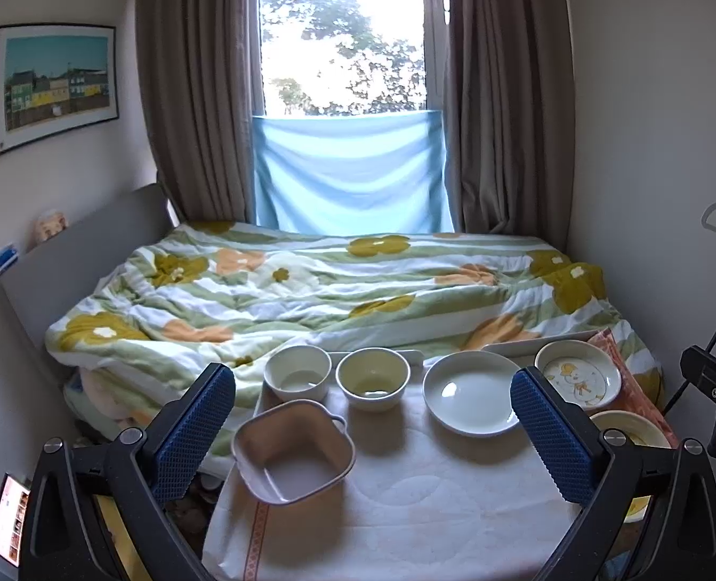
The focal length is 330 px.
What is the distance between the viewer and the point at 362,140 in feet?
4.961

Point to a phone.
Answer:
(10, 518)

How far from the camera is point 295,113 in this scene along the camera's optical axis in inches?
58.21

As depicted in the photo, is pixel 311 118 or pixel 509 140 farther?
pixel 311 118

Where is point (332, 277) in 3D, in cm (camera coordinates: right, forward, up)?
(-9.4, 120.7, 4.9)

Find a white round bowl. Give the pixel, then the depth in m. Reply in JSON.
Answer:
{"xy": [297, 373], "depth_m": 0.558}

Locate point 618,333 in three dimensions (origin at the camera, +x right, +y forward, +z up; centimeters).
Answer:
(76.5, 74.3, -14.0)

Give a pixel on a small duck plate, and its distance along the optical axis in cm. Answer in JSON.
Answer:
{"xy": [580, 375], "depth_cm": 48.2}

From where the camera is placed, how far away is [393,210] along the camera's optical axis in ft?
5.468

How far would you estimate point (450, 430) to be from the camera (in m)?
0.428

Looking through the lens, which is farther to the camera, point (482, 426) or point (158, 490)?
point (482, 426)

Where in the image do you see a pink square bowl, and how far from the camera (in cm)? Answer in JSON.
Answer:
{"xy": [293, 451], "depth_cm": 43.1}

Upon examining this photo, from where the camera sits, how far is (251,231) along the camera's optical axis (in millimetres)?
1593

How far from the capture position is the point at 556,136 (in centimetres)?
117.1

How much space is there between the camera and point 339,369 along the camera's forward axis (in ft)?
1.643

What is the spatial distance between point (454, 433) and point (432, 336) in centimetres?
45.9

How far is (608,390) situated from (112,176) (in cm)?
185.9

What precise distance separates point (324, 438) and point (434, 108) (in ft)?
5.023

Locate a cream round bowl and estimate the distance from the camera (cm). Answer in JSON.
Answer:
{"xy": [373, 378], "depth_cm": 53.0}

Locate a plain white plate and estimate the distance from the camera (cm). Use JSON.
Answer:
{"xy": [473, 393], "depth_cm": 50.1}

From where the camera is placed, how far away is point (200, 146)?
1383 millimetres

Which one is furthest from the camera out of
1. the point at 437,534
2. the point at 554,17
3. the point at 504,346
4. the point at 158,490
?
the point at 554,17

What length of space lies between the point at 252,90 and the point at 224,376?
1.716 meters
